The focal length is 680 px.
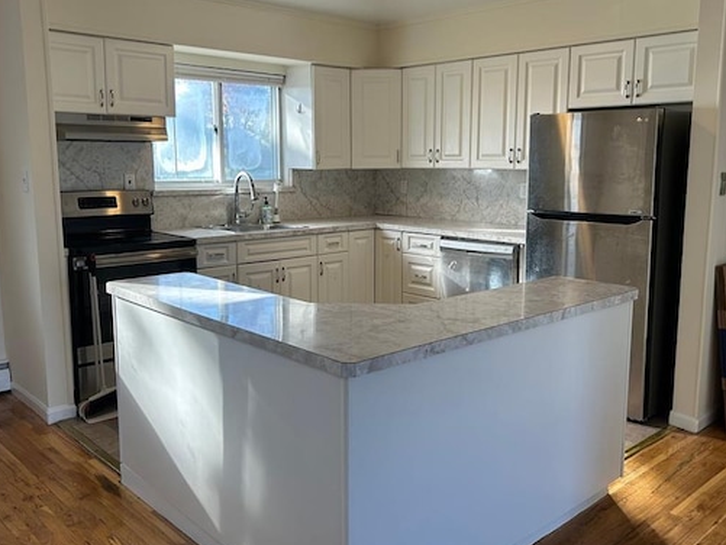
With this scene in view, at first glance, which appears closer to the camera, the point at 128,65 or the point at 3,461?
the point at 3,461

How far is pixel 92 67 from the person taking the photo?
352 cm

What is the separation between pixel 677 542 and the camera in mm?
2419

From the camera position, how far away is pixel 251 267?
4.17 metres

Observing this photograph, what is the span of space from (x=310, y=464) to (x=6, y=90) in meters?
2.73

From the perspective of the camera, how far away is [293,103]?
485 cm

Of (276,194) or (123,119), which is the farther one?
(276,194)

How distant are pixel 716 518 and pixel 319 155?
324 cm

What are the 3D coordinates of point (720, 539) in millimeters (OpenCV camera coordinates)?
(1266, 945, 2443)

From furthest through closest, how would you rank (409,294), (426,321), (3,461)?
1. (409,294)
2. (3,461)
3. (426,321)

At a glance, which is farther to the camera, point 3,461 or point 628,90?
point 628,90

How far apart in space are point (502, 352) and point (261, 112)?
3367mm

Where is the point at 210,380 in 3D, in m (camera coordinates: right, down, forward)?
(-0.48, 0.34, 2.14)

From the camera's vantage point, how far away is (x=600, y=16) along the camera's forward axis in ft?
12.3

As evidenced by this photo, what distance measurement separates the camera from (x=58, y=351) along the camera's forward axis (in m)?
3.47

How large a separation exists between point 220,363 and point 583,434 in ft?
4.37

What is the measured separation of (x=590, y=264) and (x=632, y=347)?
46cm

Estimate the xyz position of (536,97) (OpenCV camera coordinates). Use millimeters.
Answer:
(1059, -1065, 4109)

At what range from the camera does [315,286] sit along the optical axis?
14.9 feet

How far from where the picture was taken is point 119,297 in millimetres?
2544

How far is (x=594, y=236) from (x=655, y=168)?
44cm

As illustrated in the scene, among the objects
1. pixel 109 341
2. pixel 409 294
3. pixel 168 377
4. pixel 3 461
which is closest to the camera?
pixel 168 377

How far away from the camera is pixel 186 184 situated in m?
4.51
